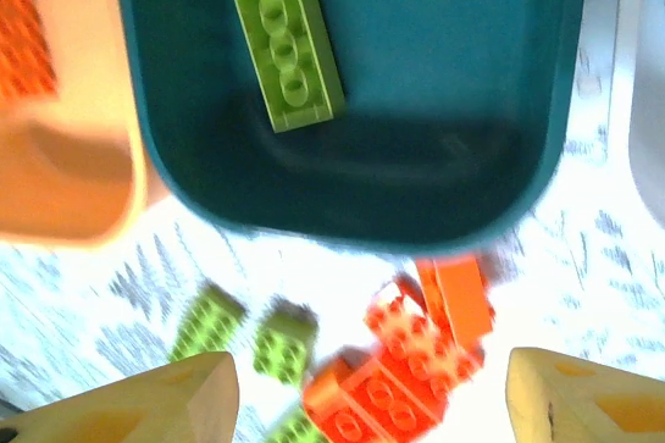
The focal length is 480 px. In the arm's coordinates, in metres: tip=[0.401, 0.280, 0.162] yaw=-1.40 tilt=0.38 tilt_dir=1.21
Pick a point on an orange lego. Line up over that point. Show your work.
Orange lego: at (11, 56)
Going straight down, the gripper lands at: (447, 230)
Offset right in the picture: about -0.250 m
Offset up in the picture: about 0.068 m
Picture right, in the arm's axes = (cos(yaw), sin(yaw)) = (cos(-1.40), sin(-1.40)) = (0.170, -0.985)
Picture up, in the arm's axes = (-sin(yaw), cos(yaw)) = (0.985, 0.170)
Move = offset right * picture right + offset up * picture up = -0.250 * (0.170, -0.985) + 0.068 * (0.985, 0.170) = (0.024, 0.258) m
New position = tip + move = (0.401, 0.280) + (0.024, 0.258) = (0.425, 0.538) m
Distance to move = sqrt(0.024^2 + 0.258^2) = 0.259 m
Lined up before moving (within 0.02 m)? 0.259 >= 0.02, so no
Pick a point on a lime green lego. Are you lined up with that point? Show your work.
Lime green lego: at (277, 0)
Going straight down, the gripper lands at: (447, 230)
Offset right in the picture: about -0.081 m
Offset up in the picture: about 0.087 m
Picture right, in the arm's axes = (cos(yaw), sin(yaw)) = (cos(-1.40), sin(-1.40)) = (0.170, -0.985)
Picture up, in the arm's axes = (-sin(yaw), cos(yaw)) = (0.985, 0.170)
Move = offset right * picture right + offset up * picture up = -0.081 * (0.170, -0.985) + 0.087 * (0.985, 0.170) = (0.072, 0.095) m
New position = tip + move = (0.401, 0.280) + (0.072, 0.095) = (0.473, 0.375) m
Distance to move = sqrt(0.072^2 + 0.095^2) = 0.119 m
Lined up (within 0.02 m)? 0.119 >= 0.02, so no
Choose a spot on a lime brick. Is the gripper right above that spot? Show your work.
Lime brick: at (214, 317)
Going straight down, the gripper lands at: (447, 230)
Offset right in the picture: about -0.149 m
Offset up in the picture: about -0.088 m
Picture right, in the arm's axes = (cos(yaw), sin(yaw)) = (cos(-1.40), sin(-1.40)) = (0.170, -0.985)
Picture up, in the arm's axes = (-sin(yaw), cos(yaw)) = (0.985, 0.170)
Move = offset right * picture right + offset up * picture up = -0.149 * (0.170, -0.985) + (-0.088) * (0.985, 0.170) = (-0.112, 0.132) m
New position = tip + move = (0.401, 0.280) + (-0.112, 0.132) = (0.289, 0.412) m
Distance to move = sqrt((-0.112)^2 + 0.132^2) = 0.173 m
Lined up (within 0.02 m)? 0.173 >= 0.02, so no
